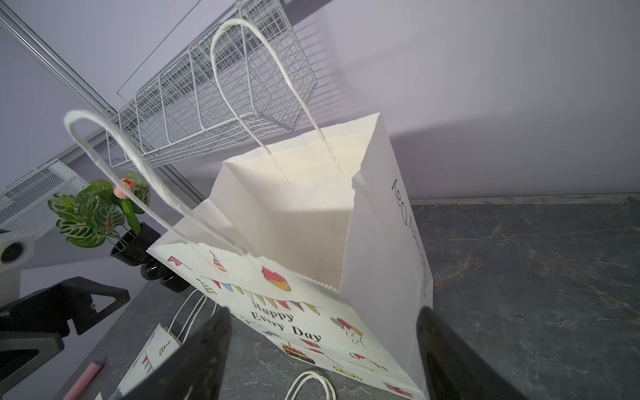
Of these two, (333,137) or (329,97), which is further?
(329,97)

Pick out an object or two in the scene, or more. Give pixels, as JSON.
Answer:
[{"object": "bag", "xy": [312, 224]}]

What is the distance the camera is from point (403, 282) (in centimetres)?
19.3

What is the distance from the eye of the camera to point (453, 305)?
0.30m

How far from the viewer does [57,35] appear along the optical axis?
21.65 inches

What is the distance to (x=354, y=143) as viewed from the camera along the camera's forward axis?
7.93 inches

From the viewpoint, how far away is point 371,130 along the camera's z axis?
187mm

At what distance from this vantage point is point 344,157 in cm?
21.6

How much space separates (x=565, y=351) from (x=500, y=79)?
282 mm

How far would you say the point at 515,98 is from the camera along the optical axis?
267 millimetres

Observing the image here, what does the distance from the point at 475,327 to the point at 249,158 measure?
33.8cm

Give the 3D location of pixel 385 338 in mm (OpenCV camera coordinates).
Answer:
(44, 92, 154)

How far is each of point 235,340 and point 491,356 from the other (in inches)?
16.00

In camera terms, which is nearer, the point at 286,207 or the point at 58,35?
the point at 286,207

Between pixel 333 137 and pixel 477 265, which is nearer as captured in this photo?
pixel 333 137

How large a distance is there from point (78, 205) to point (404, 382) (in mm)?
674

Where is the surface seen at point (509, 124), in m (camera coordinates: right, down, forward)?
(0.241, -0.083, 0.287)

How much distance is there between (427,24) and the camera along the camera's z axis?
0.25 m
